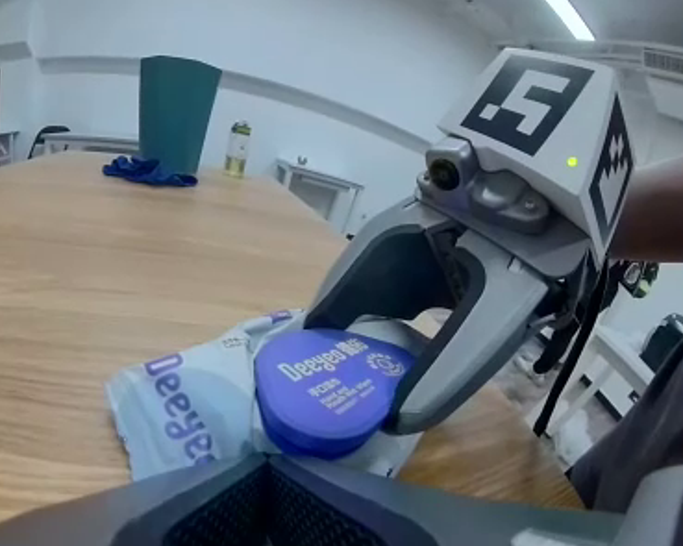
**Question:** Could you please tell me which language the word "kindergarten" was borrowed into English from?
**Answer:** German

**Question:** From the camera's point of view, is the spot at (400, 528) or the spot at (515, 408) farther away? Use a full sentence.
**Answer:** Between the spot at (515, 408) and the spot at (400, 528), the object deeper in the scene is the spot at (515, 408).

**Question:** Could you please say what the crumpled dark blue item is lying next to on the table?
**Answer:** It is lying next to the dark green bin-like container.

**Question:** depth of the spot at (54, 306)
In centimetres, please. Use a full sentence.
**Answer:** In camera coordinates, the spot at (54, 306) has a depth of 11.8 cm.

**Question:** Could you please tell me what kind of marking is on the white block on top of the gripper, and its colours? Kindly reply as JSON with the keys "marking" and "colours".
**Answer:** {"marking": "square fiducial-style marker", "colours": ["black", "white"]}

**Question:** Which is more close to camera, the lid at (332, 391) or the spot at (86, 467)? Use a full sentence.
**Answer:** Measured from the camera, the closer of the lid at (332, 391) and the spot at (86, 467) is the spot at (86, 467).

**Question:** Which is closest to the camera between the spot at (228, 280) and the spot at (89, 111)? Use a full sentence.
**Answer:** Of the spot at (228, 280) and the spot at (89, 111), nearest the camera position is the spot at (228, 280).

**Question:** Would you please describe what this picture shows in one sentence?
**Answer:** A grey gripper is holding the purple lid of a pack of wipes on a wooden table, with a few other items further back in a white-walled room.

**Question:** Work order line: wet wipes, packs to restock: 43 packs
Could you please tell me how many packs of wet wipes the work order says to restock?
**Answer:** The work order says to restock 43 packs.

